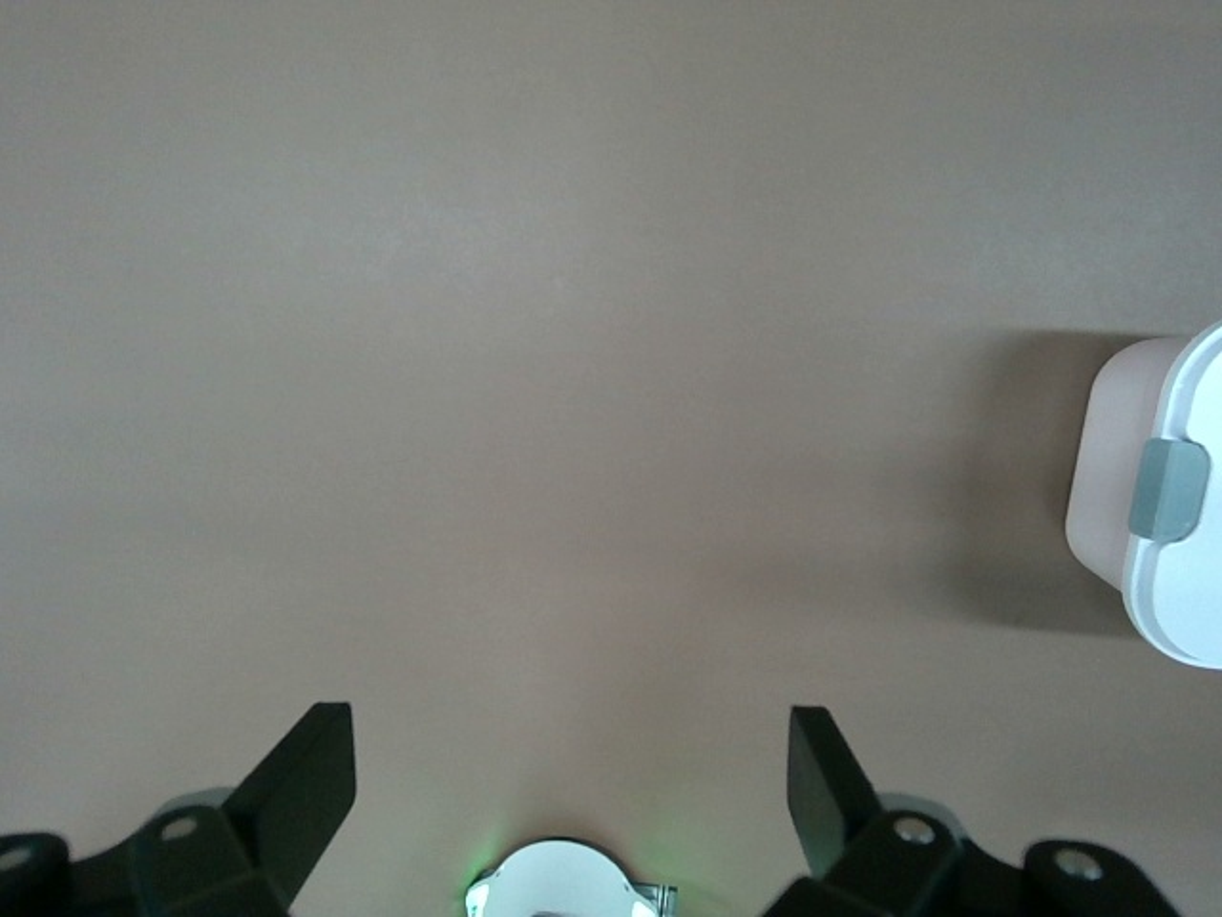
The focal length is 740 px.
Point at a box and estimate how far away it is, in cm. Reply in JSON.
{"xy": [1156, 499], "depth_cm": 46.7}
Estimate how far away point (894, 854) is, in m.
0.099
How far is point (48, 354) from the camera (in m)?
0.661
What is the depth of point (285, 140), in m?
0.615
